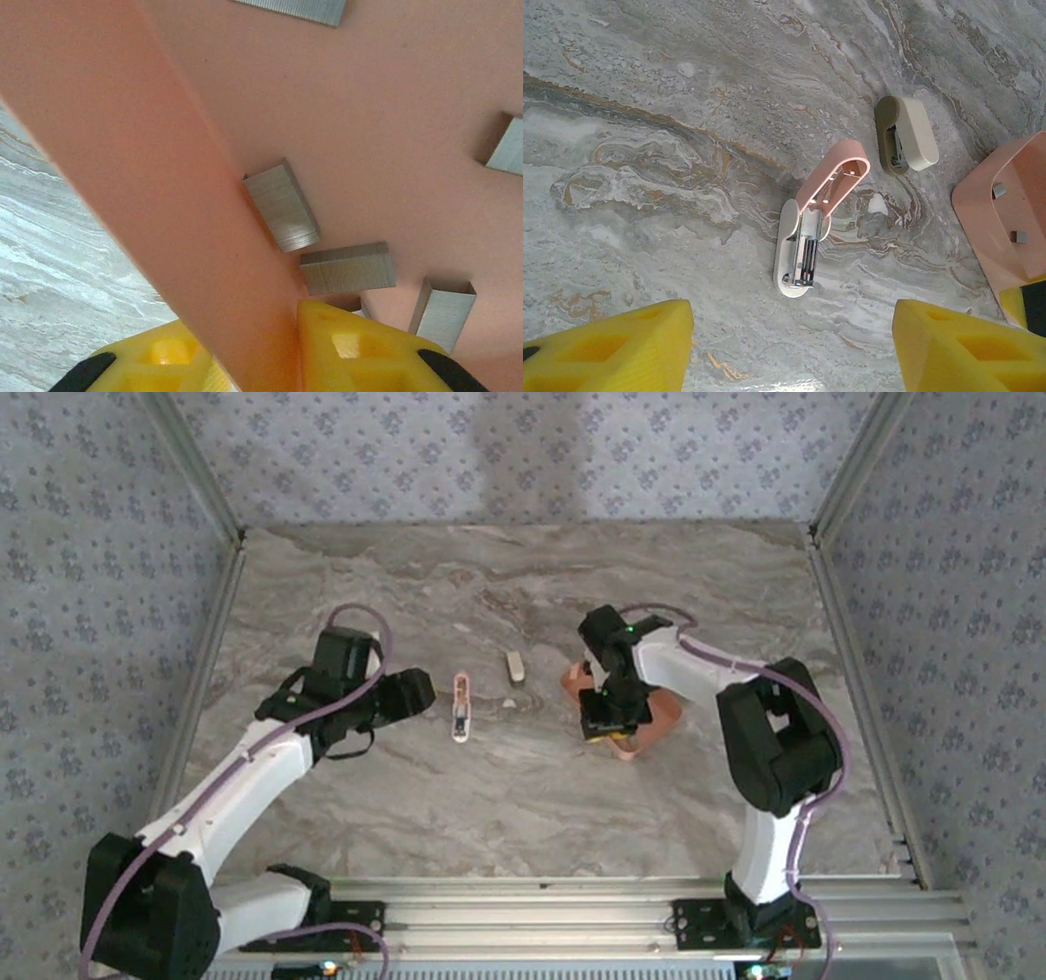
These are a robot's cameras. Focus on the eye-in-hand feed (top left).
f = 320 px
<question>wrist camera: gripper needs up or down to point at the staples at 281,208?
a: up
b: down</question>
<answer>a</answer>
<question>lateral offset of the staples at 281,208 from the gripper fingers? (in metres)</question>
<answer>right 0.004 metres</answer>
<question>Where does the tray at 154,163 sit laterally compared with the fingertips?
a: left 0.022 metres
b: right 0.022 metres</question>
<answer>a</answer>
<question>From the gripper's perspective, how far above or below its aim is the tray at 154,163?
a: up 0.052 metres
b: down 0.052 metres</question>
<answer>a</answer>
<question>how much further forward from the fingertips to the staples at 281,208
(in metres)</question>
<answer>0.007 metres</answer>
